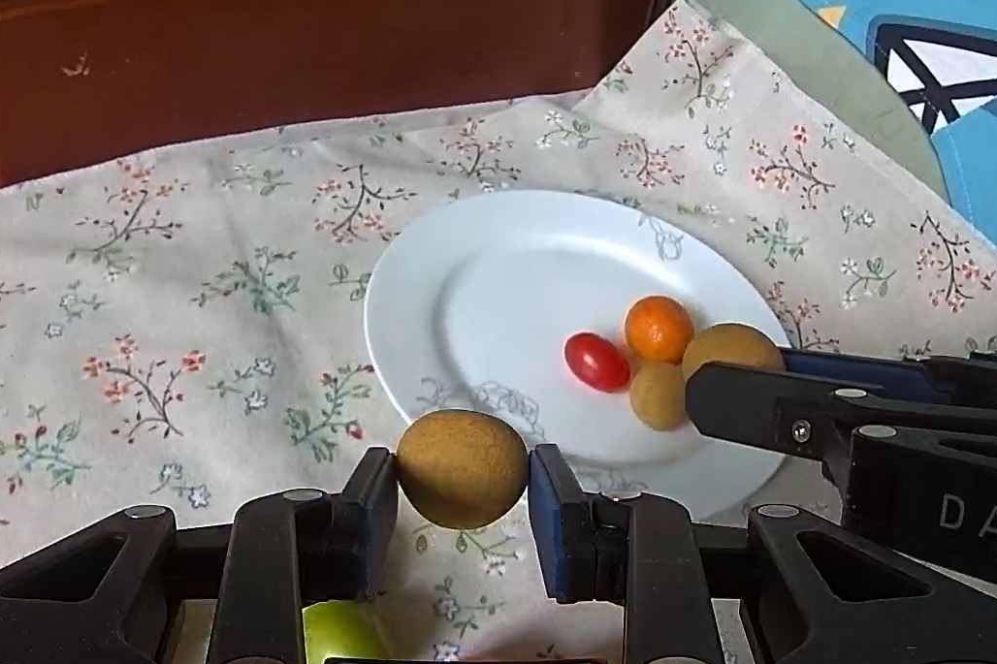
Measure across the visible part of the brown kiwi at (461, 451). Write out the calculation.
True span ~ 2.5 cm
Opposite edges: (461, 410), (461, 529)
Span in pixels = 529 - 410 = 119 px
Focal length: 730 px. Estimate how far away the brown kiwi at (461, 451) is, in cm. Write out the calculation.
Depth = focal length * true span / span in pixels = 730 * 2.5 / 119 = 15.3 cm
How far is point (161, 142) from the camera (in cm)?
37.9
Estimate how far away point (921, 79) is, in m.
0.325
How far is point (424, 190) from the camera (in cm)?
39.0
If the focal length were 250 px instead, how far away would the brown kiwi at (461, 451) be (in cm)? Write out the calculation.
Depth = focal length * true span / span in pixels = 250 * 2.5 / 119 = 5.3 cm
